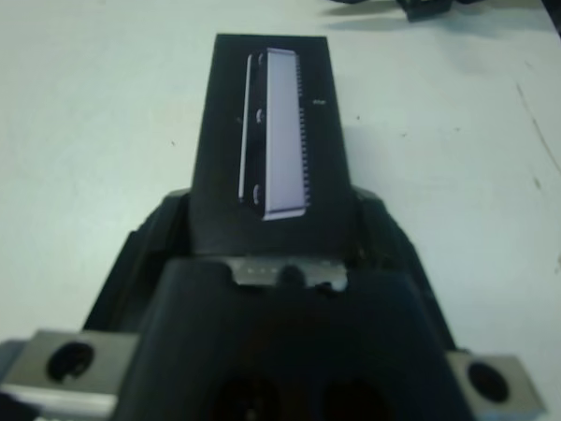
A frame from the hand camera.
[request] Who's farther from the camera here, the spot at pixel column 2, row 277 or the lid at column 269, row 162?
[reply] spot at pixel column 2, row 277
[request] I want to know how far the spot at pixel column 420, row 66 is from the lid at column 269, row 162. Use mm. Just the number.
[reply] 180
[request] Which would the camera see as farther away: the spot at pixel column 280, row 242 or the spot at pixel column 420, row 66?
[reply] spot at pixel column 420, row 66
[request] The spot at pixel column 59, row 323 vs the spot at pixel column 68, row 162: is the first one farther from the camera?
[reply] Nope
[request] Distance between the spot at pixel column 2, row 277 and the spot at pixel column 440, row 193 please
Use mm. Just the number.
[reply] 269
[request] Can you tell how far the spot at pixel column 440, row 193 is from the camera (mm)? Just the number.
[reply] 176
